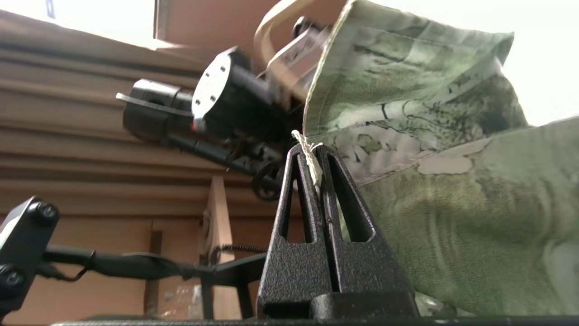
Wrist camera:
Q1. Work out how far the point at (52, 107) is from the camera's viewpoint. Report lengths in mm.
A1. 1210 millimeters

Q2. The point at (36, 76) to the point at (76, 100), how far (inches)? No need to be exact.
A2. 6 inches

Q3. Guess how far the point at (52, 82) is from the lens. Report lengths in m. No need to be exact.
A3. 1.17 meters

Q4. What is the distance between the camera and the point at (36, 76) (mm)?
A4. 1159 millimeters

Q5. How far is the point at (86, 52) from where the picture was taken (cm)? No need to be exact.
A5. 119 centimeters

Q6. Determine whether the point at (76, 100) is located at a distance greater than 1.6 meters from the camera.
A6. no

